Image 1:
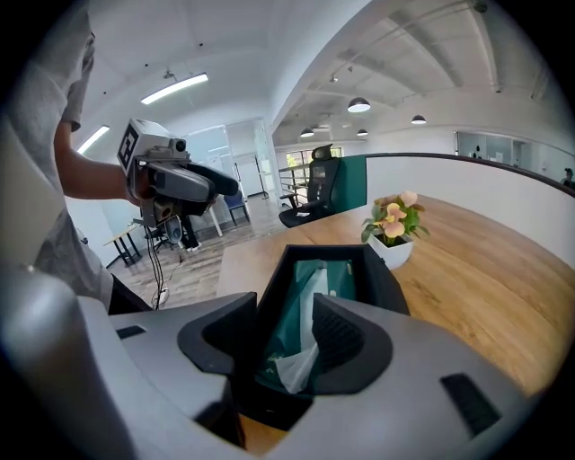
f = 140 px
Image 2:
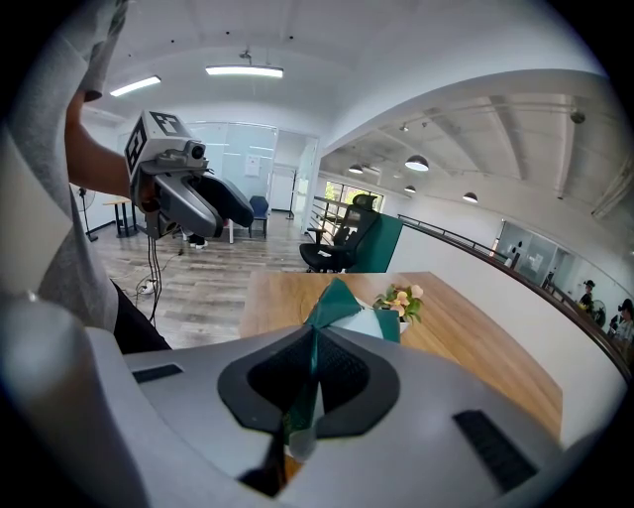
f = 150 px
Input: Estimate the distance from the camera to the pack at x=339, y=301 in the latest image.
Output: 13 cm
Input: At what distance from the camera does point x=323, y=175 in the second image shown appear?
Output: 503 cm
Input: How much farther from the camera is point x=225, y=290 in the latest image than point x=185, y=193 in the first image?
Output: 130 cm
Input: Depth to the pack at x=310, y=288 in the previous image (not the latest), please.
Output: 14 cm
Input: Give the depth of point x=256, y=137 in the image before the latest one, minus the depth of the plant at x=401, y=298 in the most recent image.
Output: 312 cm
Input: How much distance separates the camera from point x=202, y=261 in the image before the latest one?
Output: 184 cm
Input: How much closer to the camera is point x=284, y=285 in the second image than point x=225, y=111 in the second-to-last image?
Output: 201 cm
